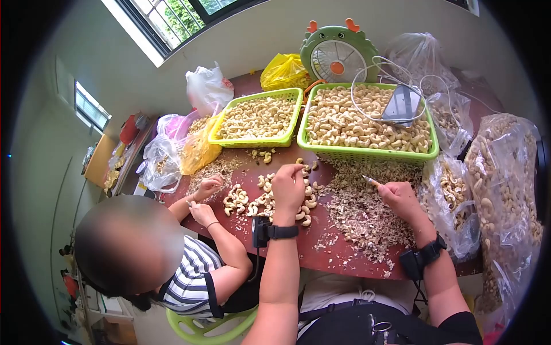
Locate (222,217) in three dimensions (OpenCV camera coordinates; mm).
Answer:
(-175, 109, 505)

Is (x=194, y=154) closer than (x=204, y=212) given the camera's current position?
No

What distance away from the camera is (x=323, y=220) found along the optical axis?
401mm

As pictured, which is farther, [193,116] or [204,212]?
[193,116]

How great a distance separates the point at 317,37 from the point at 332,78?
0.185 m

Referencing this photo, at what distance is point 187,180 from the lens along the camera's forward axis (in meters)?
0.673

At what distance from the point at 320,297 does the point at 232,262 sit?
0.836ft

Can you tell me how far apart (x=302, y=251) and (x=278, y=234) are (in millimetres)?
96

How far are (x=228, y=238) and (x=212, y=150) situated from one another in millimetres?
365

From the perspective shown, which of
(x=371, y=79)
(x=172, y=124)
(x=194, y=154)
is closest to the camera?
(x=371, y=79)

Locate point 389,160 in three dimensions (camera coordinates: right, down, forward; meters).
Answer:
(0.259, -0.048, 0.361)

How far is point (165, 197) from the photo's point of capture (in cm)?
68.5

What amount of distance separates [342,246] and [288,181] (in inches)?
7.46

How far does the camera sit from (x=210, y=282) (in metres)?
0.332

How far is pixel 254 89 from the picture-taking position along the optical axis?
33.04 inches

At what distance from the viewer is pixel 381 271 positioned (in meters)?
0.295

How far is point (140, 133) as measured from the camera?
1431 millimetres

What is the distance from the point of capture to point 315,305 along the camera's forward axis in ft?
1.274

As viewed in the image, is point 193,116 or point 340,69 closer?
point 340,69

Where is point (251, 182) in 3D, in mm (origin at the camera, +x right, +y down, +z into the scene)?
(-88, 5, 529)

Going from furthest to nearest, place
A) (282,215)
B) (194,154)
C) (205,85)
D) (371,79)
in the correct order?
(205,85) > (194,154) > (371,79) > (282,215)

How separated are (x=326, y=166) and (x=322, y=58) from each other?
16.40 inches

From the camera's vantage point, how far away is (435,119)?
1.009ft
